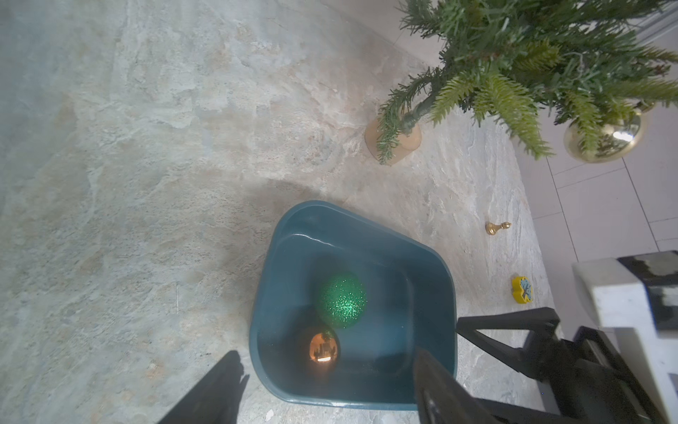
Q1. With the camera turned upside down around its lens axis, which side of the glittery green bauble at (x=340, y=304) would the tiny gold bell at (x=491, y=227) be on, left or right?
A1. left

Q2. Which object has less sideways clearance from the picture's right border, the tiny gold bell at (x=491, y=227) or the glittery green bauble at (x=340, y=304)?
A2. the tiny gold bell

Q3. Should the photographer's focus distance for the glittery green bauble at (x=340, y=304) be set nearer or farther compared with that for the tiny gold bell at (x=491, y=227)?
A3. nearer

